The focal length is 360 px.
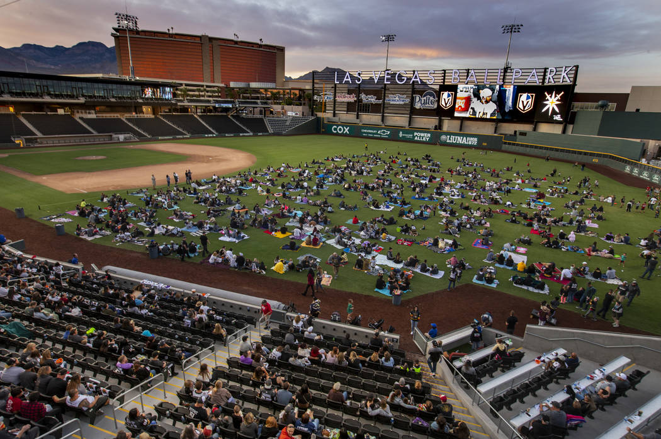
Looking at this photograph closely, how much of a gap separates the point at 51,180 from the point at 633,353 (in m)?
51.2

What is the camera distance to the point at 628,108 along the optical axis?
69625 millimetres

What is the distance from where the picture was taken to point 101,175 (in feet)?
144

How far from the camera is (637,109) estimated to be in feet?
217

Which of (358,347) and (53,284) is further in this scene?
(53,284)

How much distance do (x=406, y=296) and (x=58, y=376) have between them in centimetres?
1534

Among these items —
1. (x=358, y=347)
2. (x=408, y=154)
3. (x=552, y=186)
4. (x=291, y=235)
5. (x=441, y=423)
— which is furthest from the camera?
(x=408, y=154)

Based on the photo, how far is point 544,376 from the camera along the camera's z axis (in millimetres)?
11805

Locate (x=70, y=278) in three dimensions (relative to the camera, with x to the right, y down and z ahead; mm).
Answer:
(-13004, 2925, 18094)

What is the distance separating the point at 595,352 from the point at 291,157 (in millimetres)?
52112

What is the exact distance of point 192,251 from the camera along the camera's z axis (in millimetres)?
23828

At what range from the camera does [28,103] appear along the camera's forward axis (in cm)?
7225

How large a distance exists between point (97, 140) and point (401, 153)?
5744 cm

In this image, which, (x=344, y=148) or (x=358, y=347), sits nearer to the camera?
(x=358, y=347)

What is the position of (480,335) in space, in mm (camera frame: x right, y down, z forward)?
(6092, 4700, 14695)

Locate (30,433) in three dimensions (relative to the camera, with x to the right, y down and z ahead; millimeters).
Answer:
(-5975, 4264, 7215)

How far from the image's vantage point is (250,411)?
9258mm

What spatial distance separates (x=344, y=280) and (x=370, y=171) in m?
31.6

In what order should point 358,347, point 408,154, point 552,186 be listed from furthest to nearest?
point 408,154 > point 552,186 > point 358,347

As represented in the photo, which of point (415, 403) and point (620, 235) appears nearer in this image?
point (415, 403)

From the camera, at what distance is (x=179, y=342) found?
12594 mm

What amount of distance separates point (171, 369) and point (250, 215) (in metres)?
20.4

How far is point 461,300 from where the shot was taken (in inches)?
766
